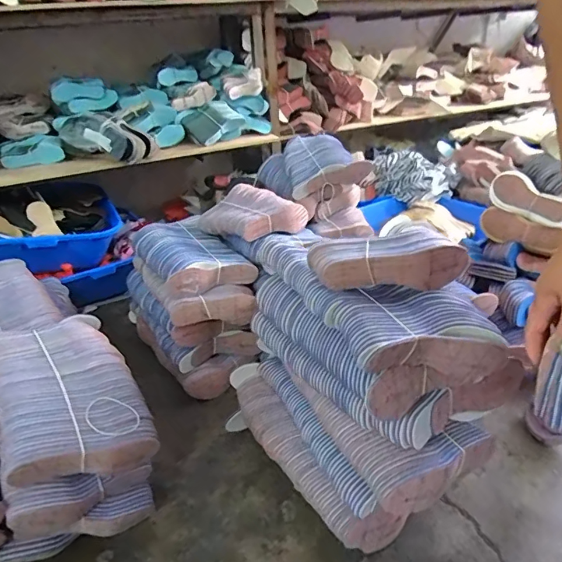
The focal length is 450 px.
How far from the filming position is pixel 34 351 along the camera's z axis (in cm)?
84.2

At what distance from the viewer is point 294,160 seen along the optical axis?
4.856 feet

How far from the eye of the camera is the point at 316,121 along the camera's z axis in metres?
1.97

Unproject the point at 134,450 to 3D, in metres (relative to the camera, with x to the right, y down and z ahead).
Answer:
(-0.239, 0.278, 0.738)

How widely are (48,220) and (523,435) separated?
1.48 meters

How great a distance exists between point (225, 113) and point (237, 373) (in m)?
1.01

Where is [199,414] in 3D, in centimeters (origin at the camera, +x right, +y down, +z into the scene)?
(-21.1, 34.6, 116.9)

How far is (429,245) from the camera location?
67.7 centimetres

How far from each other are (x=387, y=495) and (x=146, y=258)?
0.85 meters

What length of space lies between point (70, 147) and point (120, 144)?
182 millimetres

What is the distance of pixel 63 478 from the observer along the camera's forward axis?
0.71 metres

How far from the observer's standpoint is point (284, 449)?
2.884 feet

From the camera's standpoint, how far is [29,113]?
1.70 metres

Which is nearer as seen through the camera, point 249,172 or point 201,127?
point 201,127

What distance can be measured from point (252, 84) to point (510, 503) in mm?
1554

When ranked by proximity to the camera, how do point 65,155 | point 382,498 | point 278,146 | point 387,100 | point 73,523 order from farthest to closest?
point 387,100
point 278,146
point 65,155
point 73,523
point 382,498

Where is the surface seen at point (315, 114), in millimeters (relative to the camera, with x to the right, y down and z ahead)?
(149, -727, 1966)

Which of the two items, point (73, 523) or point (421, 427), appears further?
point (73, 523)

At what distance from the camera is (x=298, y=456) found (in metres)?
0.85

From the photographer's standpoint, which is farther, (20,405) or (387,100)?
(387,100)

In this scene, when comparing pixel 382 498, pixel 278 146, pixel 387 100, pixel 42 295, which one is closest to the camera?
pixel 382 498

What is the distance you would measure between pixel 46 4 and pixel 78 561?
4.496ft

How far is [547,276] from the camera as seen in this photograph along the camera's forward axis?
0.44m
